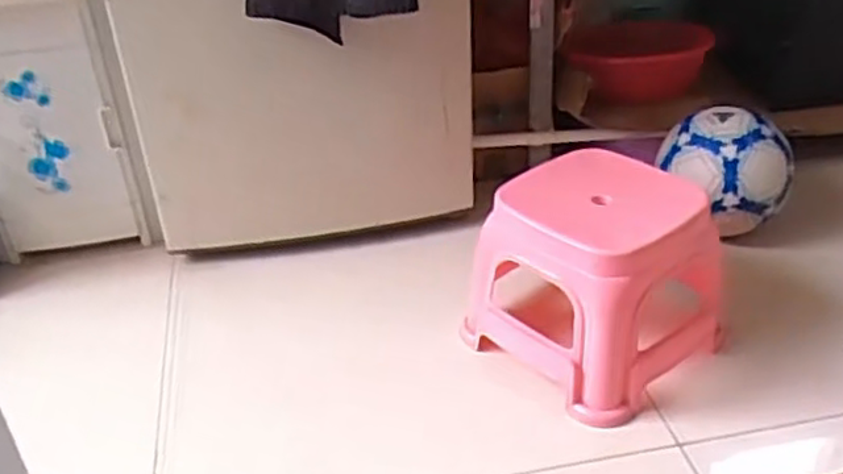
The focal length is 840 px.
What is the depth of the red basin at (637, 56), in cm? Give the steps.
Edges: (562, 50), (715, 42)
True span ≈ 26.6 cm
Span in the image = √((715 - 562)² + (50 - 42)²) = 153 px
Distance = focal length · true span / span in the image = 840 · 26.6 / 153 = 146.0 cm
